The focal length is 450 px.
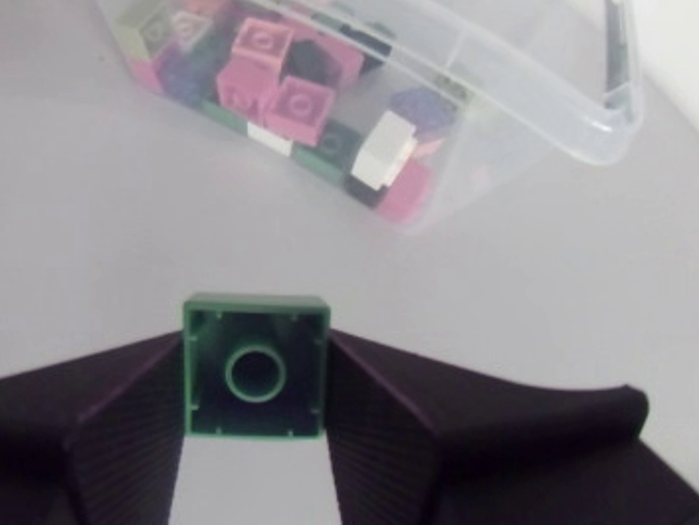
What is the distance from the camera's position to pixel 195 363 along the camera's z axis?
90mm

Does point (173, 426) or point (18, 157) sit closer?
point (173, 426)

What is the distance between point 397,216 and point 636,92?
0.170 meters

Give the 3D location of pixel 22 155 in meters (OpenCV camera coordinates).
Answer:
(-0.225, -0.072, 0.247)

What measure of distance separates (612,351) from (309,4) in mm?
323

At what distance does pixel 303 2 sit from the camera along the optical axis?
4.92 inches

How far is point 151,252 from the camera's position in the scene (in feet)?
0.827

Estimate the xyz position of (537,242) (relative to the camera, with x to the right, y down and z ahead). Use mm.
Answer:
(141, -12, 315)

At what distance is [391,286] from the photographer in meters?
0.280

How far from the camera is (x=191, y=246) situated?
25.9cm

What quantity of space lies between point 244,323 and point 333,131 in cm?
15.6

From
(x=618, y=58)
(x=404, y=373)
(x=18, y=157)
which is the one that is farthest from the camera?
(x=18, y=157)

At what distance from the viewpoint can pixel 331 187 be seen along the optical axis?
0.290 metres

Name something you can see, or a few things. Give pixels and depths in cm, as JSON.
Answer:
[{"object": "green duplo brick", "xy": [254, 373], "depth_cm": 9.3}]

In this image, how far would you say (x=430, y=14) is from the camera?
115 mm

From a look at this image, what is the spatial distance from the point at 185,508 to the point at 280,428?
17.5cm

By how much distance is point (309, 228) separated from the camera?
0.915 feet

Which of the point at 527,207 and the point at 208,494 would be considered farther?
the point at 527,207
